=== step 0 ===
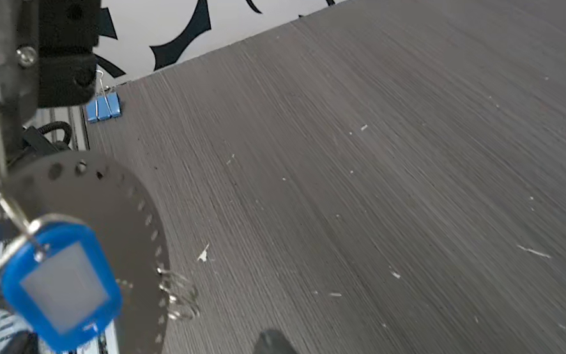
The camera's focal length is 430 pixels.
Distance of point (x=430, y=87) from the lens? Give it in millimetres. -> 612
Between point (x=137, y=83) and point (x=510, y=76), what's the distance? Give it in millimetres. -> 489
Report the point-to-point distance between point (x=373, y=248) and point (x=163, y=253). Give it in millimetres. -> 384
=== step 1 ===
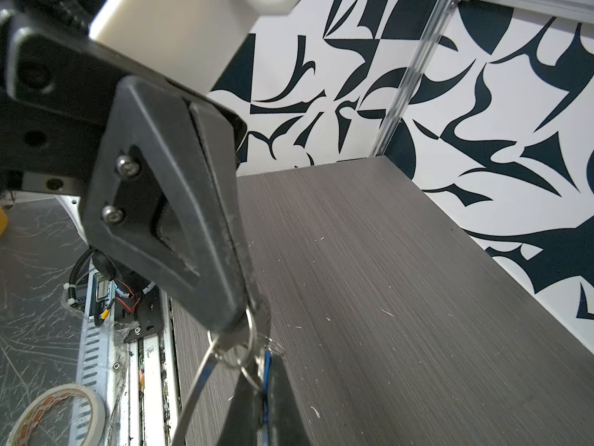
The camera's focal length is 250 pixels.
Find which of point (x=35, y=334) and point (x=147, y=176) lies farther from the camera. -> point (x=35, y=334)
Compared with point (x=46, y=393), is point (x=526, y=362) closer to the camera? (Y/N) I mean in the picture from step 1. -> N
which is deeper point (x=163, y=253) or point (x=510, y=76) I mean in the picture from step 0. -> point (x=510, y=76)
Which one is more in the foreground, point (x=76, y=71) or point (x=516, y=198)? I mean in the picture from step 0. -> point (x=76, y=71)
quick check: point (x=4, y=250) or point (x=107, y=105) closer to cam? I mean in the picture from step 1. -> point (x=107, y=105)
